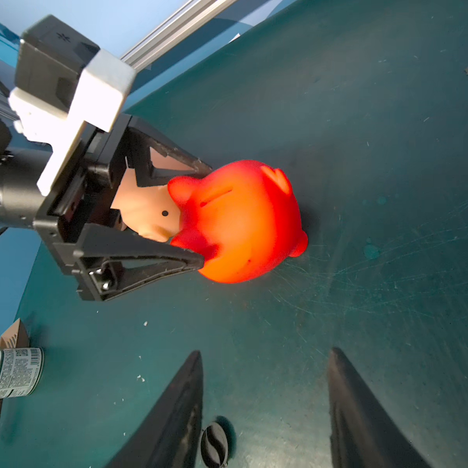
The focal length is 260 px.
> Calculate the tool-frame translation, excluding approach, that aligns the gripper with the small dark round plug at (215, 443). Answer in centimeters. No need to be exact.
4 left, then 20 down
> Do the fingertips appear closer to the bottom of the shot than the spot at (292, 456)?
no
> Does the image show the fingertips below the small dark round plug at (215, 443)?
no
